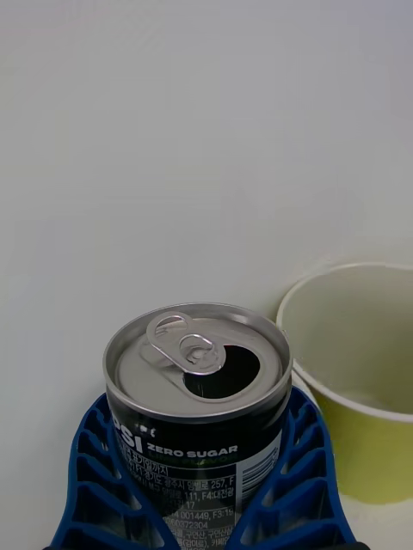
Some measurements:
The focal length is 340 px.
Is the gap between the camera and pixel column 45, row 113 smaller than 0.16 m? (Y/N)
N
Depth of pixel column 87, row 128 from the viewer?
0.258 m
Pixel column 255, row 131 is how far from the camera?
0.311 m
